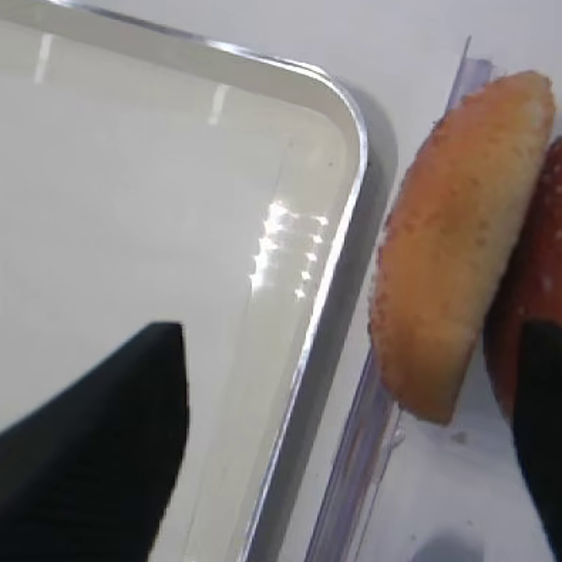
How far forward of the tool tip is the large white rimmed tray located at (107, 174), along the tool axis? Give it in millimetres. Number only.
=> 151
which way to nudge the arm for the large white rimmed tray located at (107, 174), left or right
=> left
